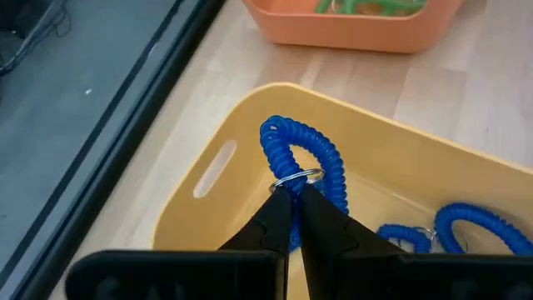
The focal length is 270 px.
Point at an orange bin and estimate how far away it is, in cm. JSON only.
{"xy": [287, 20], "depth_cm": 25.2}
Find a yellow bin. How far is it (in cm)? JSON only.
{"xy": [413, 172], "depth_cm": 17.5}
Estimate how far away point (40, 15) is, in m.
2.213
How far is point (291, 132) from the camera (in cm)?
11.9
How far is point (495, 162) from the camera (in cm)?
13.0
